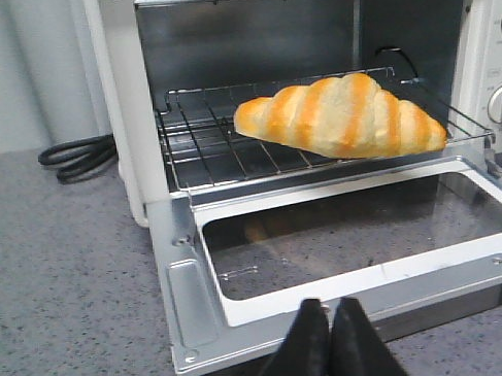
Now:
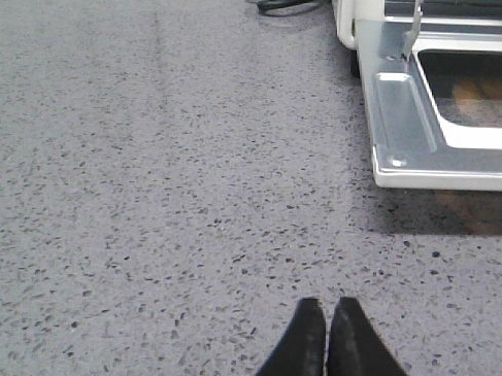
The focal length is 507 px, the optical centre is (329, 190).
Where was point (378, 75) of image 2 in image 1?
[170, 266]
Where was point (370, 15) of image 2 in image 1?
[157, 196]
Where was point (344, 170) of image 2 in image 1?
[160, 349]
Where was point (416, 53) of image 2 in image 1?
[201, 228]
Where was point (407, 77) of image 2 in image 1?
[193, 261]
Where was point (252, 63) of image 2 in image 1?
[61, 248]
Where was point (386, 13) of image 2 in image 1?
[171, 194]
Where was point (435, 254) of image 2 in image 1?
out of view
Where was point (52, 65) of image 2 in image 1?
out of view
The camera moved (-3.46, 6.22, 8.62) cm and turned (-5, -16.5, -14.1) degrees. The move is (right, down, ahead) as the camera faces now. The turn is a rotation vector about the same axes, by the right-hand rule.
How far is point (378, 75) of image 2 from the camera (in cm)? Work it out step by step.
Match in image 1: (170, 266)
Lens distortion: small
Without the rotation = (170, 266) rotated by (5, 16.5, 14.1) degrees = (313, 197)
Parallax in y = 197 - 75 = 122 px
Pixels from centre = 197 - 190 = 7 px
Depth = (focal length * move down - pixels from centre * move ahead) / parallax = (507 * 6.22 - 7 * 8.62) / 122 = (3153.54 - 60.34) / 122 = 3093.2 / 122 = 25.4 cm
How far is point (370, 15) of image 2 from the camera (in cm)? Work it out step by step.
Match in image 1: (157, 196)
Lens distortion: small
Without the rotation = (157, 196) rotated by (5, 16.5, 14.1) degrees = (316, 130)
Parallax in y = 130 - 15 = 115 px
Pixels from centre = 130 - 190 = -60 px
Depth = (focal length * move down - pixels from centre * move ahead) / parallax = (507 * 6.22 - (-60) * 8.62) / 115 = (3153.54 - (-517.2)) / 115 = 3670.74 / 115 = 31.9 cm
